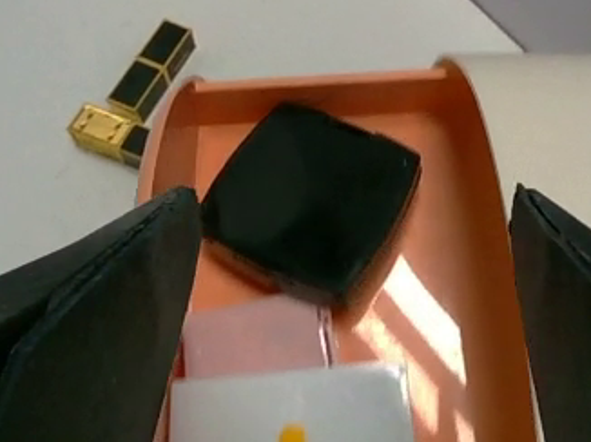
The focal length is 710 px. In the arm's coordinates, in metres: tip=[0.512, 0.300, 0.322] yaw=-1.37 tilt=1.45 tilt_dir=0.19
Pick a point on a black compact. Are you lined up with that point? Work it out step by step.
Black compact: pixel (309, 198)
Where the gripper would land if lowered straight down: (337, 344)
Offset right in the image ≈ -0.013 m
Offset up in the image ≈ 0.048 m
Image right, in the arm's axes = (cos(yaw), sin(yaw)) = (cos(-1.37), sin(-1.37)) = (0.199, -0.980)
Image up, in the arm's axes = (-sin(yaw), cos(yaw)) = (0.980, 0.199)
Move = offset right × image right + offset up × image up = -0.013 × (0.199, -0.980) + 0.048 × (0.980, 0.199) = (0.044, 0.022) m
New position = tip + move = (0.512, 0.300) + (0.044, 0.022) = (0.556, 0.322) m
Length of the move = √(0.044² + 0.022²) = 0.049 m
Lined up (within 0.02 m)? 0.049 ≥ 0.02, so no
